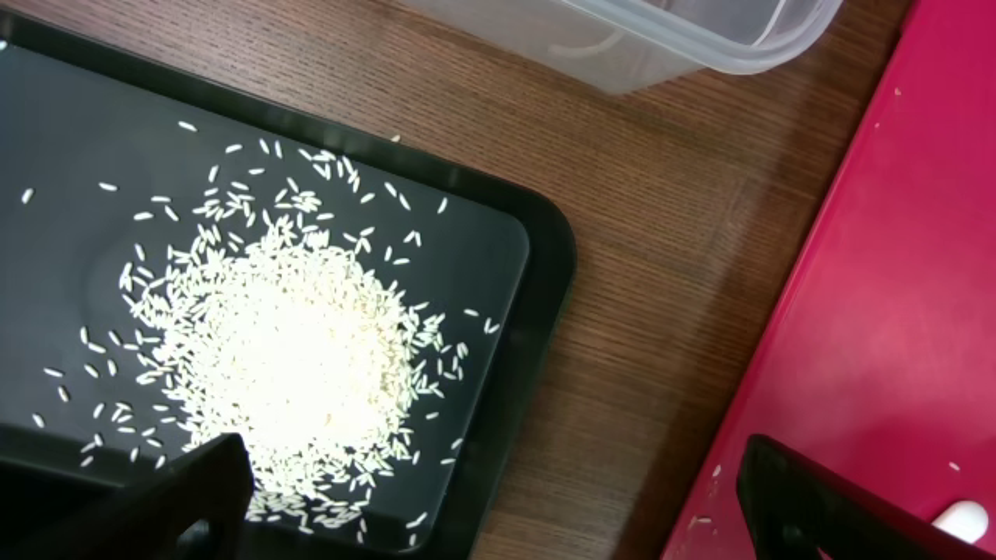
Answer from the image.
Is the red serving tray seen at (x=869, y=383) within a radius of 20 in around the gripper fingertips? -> yep
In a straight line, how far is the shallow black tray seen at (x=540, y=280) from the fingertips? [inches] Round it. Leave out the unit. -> 5
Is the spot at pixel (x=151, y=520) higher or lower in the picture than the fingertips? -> lower
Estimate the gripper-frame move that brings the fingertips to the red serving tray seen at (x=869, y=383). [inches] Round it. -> 7 to the right, 3 down and 5 forward
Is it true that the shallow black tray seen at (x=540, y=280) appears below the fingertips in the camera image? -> nope
